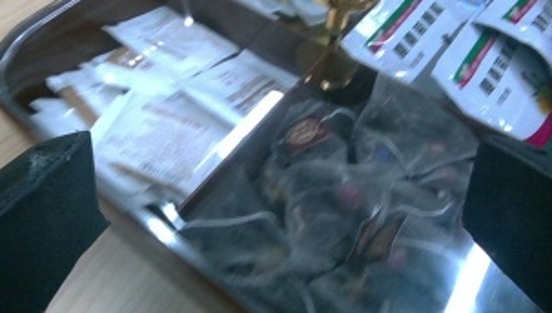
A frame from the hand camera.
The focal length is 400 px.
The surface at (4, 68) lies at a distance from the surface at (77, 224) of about 13.6 centimetres.
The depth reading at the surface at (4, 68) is 16.9 centimetres.
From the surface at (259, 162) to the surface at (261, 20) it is 8.3 centimetres.
